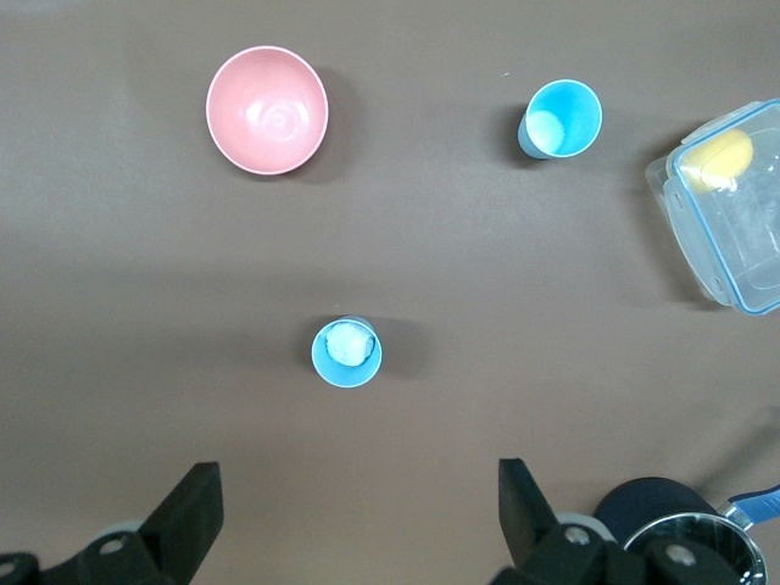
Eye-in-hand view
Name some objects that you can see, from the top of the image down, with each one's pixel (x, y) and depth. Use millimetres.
- pink bowl: [267, 110]; 545 mm
- blue cup: [563, 118]; 533 mm
- yellow lemon: [714, 163]; 489 mm
- clear plastic container: [718, 193]; 498 mm
- white ball: [350, 345]; 565 mm
- blue cup: [332, 346]; 566 mm
- saucepan with blue handle: [639, 512]; 548 mm

